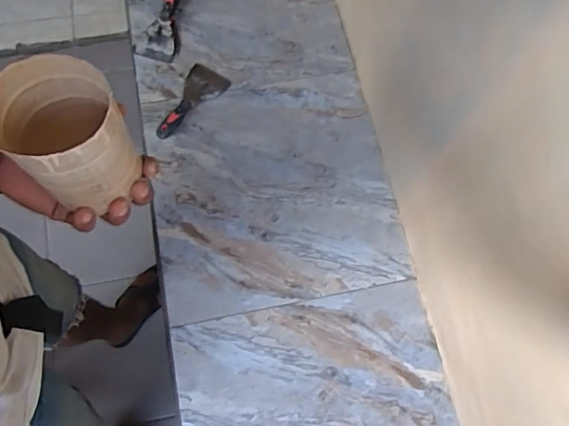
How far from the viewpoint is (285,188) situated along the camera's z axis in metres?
1.04

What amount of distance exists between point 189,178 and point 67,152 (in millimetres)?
694

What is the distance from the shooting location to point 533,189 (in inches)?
22.21

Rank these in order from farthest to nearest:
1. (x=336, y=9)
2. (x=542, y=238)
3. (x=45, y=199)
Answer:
(x=336, y=9), (x=542, y=238), (x=45, y=199)

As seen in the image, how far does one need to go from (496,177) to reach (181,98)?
0.70 m

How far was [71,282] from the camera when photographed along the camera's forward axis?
923 millimetres

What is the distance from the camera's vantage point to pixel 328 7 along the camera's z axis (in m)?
1.17

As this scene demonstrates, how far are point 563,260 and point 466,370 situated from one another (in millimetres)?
402

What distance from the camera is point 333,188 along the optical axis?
103.8 centimetres

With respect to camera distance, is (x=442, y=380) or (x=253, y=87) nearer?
(x=442, y=380)

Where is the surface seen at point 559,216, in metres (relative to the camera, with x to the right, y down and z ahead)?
(0.287, 0.004, 0.524)

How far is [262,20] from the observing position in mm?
1149

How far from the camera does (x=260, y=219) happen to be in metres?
1.01

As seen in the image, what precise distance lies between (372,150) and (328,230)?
20.5 centimetres

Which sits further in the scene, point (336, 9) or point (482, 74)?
point (336, 9)

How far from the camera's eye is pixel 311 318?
3.138 ft

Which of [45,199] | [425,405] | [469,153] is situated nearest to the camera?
[45,199]

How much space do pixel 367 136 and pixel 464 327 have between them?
0.45 metres

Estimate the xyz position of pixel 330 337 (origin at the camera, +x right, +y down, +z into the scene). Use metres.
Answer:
(0.087, 0.234, 0.946)

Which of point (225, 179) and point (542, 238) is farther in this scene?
point (225, 179)

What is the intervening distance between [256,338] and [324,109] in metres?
0.51

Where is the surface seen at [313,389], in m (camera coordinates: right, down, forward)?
(0.052, 0.321, 0.915)

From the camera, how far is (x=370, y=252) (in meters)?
1.00
